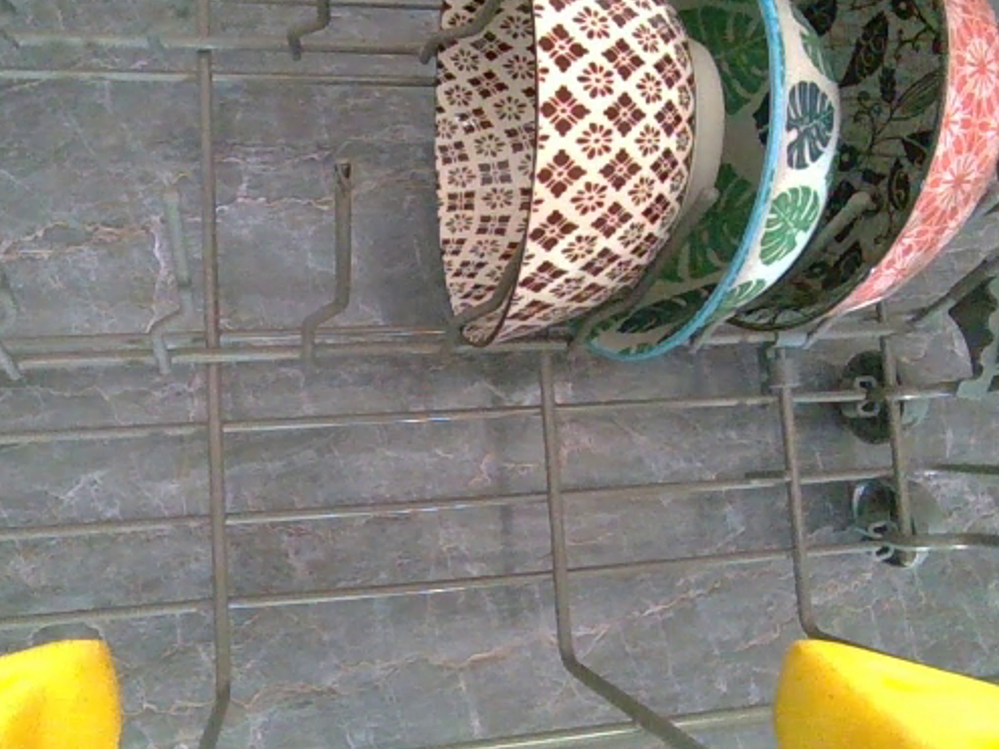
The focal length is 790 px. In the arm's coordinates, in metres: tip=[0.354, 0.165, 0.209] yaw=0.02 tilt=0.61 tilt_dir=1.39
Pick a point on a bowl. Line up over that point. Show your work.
Bowl: pixel (566, 105)
Going straight down, the gripper lands at: (371, 558)
Offset right in the picture ≈ 0.032 m
Offset up in the picture ≈ 0.101 m
Picture right, in the arm's axes = (cos(yaw), sin(yaw)) = (cos(0.02), sin(0.02)) = (1.000, 0.020)
Picture up, in the arm's axes = (-sin(yaw), cos(yaw)) = (-0.020, 1.000)
Move = offset right · picture right + offset up · picture up = 0.032 · (1.000, 0.020) + 0.101 · (-0.020, 1.000) = (0.030, 0.102) m
Target = tip + move = (0.354, 0.165) + (0.030, 0.102) = (0.384, 0.267) m
Distance to move = √(0.030² + 0.102²) = 0.106 m
Lined up already (within 0.02 m)? 0.106 ≥ 0.02, so no
